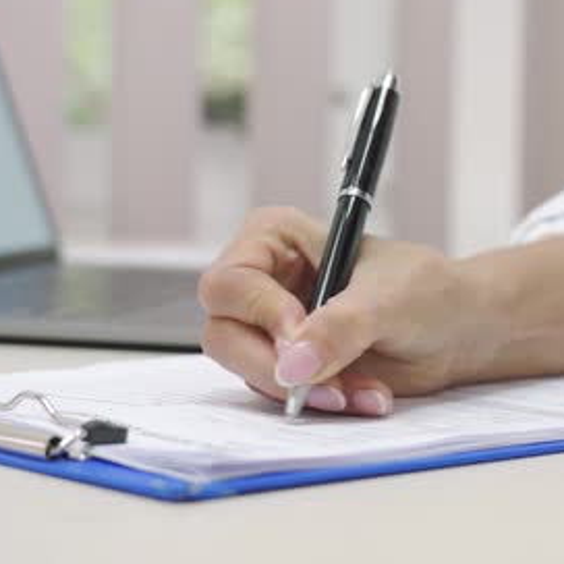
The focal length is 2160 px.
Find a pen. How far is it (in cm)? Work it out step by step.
Pixel: (353, 202)
Endpoints: (291, 413), (390, 73)
Size in pixels = √((390 − 291)² + (413 − 73)²) = 354 px
Actual size ≈ 14.3 cm
Depth = focal length × actual size / size in pixels = 2160 × 14.3 / 354 = 87.3 cm
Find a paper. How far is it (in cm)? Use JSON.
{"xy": [260, 438], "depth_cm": 74.0}
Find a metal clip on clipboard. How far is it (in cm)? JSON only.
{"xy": [1, 432], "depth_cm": 73.7}
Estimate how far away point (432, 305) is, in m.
0.853
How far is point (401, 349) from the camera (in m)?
0.840
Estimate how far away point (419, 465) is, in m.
0.733
